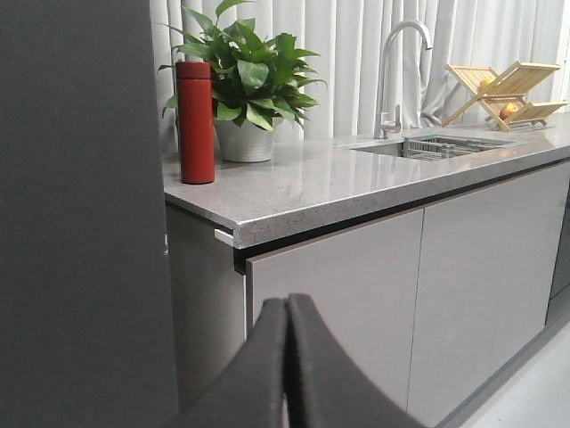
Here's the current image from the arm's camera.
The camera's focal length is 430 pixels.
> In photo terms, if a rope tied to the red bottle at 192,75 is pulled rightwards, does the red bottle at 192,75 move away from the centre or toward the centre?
toward the centre
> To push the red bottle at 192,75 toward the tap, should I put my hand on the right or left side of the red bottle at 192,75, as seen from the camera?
left
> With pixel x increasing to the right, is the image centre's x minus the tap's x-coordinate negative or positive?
negative
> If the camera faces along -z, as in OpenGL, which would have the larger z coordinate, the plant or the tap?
the plant
